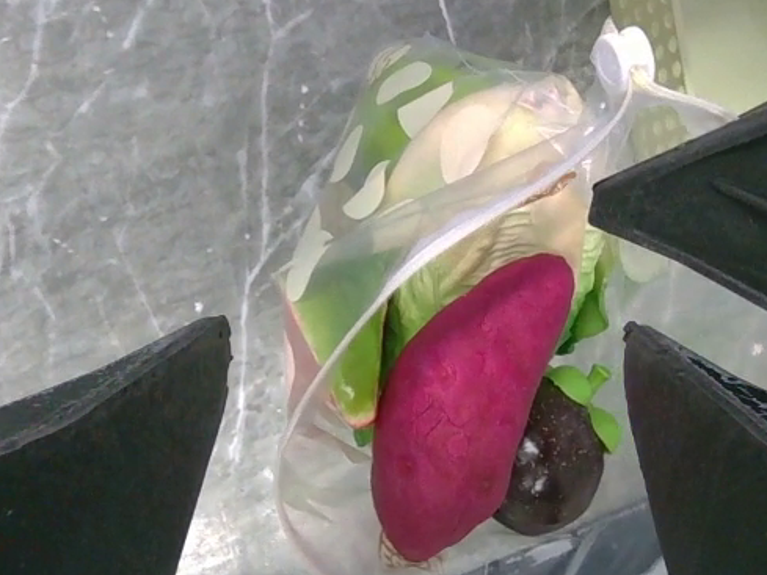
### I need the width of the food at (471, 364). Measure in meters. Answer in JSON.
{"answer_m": 0.049}

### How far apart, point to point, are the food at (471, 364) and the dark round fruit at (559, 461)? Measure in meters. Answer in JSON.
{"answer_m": 0.058}

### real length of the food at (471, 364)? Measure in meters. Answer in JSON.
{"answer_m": 0.106}

